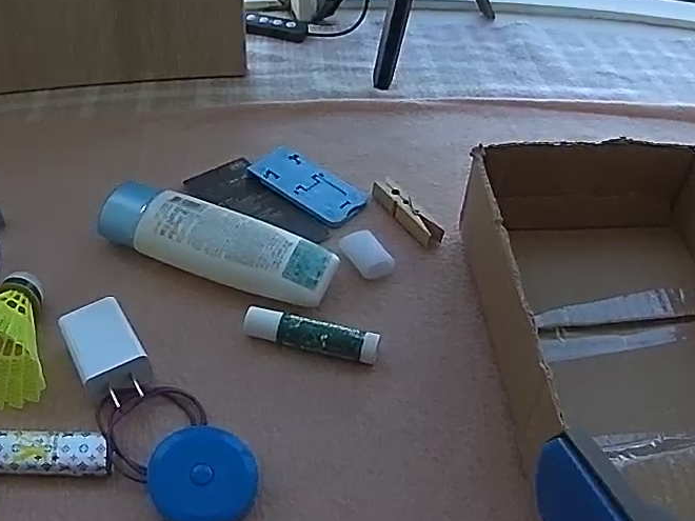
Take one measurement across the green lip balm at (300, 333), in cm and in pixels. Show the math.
Physical size: about 7.1 cm
Edge pixels: (244, 320), (377, 351)
Size in pixels = sqrt((377 - 244)^2 + (351 - 320)^2) = 137 px
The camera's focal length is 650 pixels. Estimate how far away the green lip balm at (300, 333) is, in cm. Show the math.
Depth = focal length * physical size / size in pixels = 650 * 7.1 / 137 = 33.7 cm
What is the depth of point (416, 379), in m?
0.320
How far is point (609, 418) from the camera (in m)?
0.288
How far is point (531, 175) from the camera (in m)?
0.360
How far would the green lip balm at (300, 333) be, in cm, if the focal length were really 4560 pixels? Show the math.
Depth = focal length * physical size / size in pixels = 4560 * 7.1 / 137 = 236.3 cm
